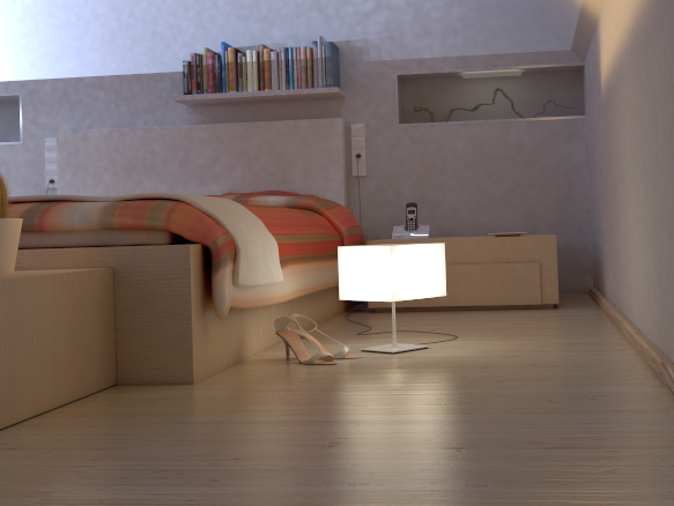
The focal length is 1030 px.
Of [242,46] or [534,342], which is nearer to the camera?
[534,342]

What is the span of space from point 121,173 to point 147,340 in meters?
3.25

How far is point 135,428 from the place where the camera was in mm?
2097

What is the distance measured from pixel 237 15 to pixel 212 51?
260 mm

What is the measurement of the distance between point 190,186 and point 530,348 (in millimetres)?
2998

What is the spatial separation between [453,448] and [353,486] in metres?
0.29

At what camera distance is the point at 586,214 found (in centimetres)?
542

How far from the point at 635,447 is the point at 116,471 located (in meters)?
0.86

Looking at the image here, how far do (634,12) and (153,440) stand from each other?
72.6 inches

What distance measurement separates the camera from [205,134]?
5.69 meters

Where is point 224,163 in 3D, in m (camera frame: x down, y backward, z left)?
(-0.50, -5.68, 0.62)

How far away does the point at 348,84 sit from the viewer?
5638 mm

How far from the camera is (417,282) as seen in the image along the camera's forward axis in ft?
10.4

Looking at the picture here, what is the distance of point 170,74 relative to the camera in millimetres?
5825

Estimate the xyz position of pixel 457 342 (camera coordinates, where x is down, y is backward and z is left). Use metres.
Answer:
(0.29, -3.39, -0.40)

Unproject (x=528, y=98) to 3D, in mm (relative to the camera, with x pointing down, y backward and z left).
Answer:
(-877, -5750, -1090)

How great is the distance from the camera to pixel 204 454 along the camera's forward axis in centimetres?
182

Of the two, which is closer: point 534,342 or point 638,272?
point 638,272

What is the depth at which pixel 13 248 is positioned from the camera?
2.51 meters

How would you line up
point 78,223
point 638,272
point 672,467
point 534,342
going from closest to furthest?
point 672,467 → point 78,223 → point 638,272 → point 534,342

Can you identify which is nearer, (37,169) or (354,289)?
(354,289)

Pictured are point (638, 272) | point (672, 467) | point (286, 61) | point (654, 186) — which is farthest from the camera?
point (286, 61)

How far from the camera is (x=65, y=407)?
239 cm
